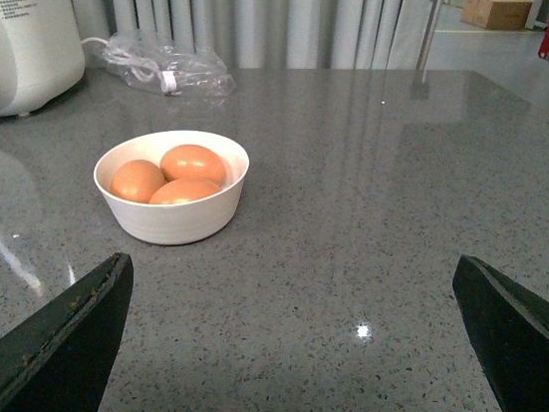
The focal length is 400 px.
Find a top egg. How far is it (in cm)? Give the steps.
Position in the image: (186, 160)
Endpoints: (160, 161), (224, 166)
Size in pixels = √((224 - 160)² + (166 - 161)²) = 64 px
Actual size ≈ 5.4 cm
Depth = focal length · actual size / size in pixels = 400 · 5.4 / 64 = 33.8 cm
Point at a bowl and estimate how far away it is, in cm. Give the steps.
Position in the image: (190, 221)
Endpoints: (98, 187), (241, 187)
Size in pixels = 241 - 98 = 143 px
Actual size ≈ 10.4 cm
Depth = focal length · actual size / size in pixels = 400 · 10.4 / 143 = 29.1 cm
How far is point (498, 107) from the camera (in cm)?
55.4
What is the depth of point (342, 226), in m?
0.315
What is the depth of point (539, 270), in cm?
27.5
